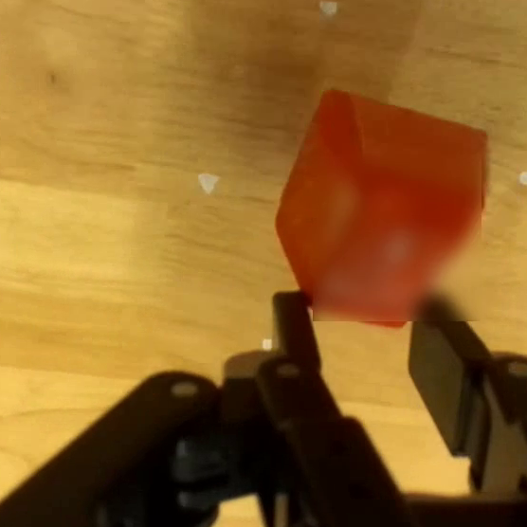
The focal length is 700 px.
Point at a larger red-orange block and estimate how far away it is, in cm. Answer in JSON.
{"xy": [380, 207], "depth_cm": 14.0}
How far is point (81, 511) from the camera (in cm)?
9.0
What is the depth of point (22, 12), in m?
0.173
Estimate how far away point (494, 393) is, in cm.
12.1
